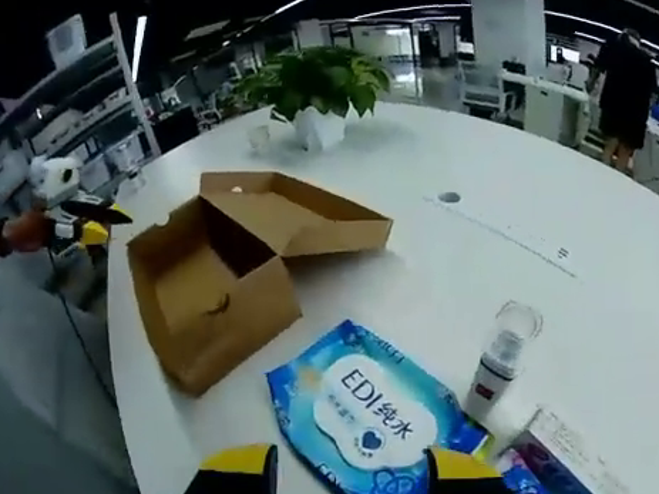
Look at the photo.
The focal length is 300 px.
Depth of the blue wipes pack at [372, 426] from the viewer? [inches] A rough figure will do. around 8 in
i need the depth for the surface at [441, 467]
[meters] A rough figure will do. around 0.07 m
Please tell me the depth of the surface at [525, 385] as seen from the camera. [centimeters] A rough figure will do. around 22 cm
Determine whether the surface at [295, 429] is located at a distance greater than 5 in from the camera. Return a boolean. true
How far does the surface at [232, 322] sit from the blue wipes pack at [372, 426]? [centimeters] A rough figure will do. around 16 cm
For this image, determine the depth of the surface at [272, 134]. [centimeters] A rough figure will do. around 110 cm
